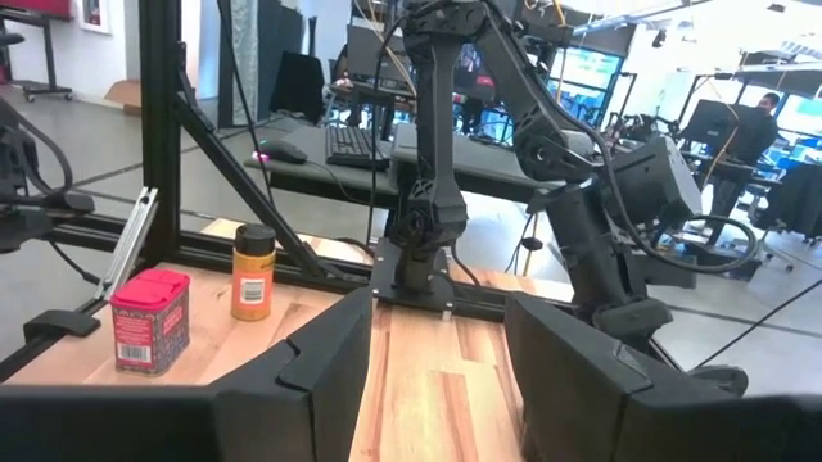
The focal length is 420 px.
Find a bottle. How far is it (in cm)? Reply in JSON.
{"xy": [252, 273], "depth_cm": 48.4}
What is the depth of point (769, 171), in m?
3.659
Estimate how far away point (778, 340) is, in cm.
281.9
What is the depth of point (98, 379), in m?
0.382
